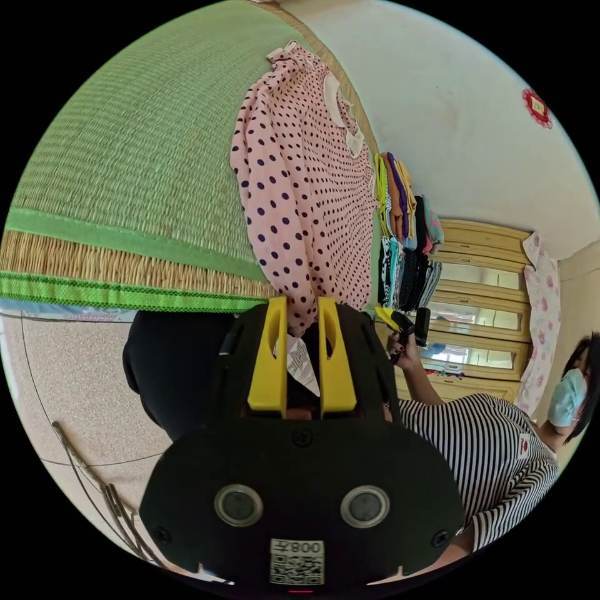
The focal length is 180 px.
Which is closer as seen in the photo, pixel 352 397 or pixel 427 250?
pixel 352 397

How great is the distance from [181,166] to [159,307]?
4.19 inches

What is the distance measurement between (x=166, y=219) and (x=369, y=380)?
0.15 metres

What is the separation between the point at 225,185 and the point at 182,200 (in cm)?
4.5

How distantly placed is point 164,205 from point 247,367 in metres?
0.12

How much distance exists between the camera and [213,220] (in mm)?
122

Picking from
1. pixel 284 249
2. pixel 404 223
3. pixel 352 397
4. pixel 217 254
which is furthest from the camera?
pixel 404 223

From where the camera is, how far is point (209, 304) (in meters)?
0.13

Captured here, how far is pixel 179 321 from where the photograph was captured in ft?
0.36

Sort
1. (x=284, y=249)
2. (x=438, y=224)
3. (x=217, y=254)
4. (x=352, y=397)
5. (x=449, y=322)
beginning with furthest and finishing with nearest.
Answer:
1. (x=449, y=322)
2. (x=438, y=224)
3. (x=284, y=249)
4. (x=217, y=254)
5. (x=352, y=397)

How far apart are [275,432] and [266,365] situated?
32mm

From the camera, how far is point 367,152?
48.2 cm

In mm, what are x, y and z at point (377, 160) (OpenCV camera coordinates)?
(375, -735, 663)

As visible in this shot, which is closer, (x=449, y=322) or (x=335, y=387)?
(x=335, y=387)

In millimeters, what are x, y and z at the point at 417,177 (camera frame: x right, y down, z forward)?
(805, -894, 878)

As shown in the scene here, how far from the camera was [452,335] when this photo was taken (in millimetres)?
1206

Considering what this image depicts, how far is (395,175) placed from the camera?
632mm

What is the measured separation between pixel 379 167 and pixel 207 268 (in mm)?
977

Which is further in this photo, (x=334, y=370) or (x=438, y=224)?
(x=438, y=224)

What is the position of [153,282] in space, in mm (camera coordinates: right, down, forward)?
(-98, -15, 90)

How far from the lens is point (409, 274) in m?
1.04

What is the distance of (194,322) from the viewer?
0.12 m

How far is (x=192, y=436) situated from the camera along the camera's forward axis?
0.144 feet
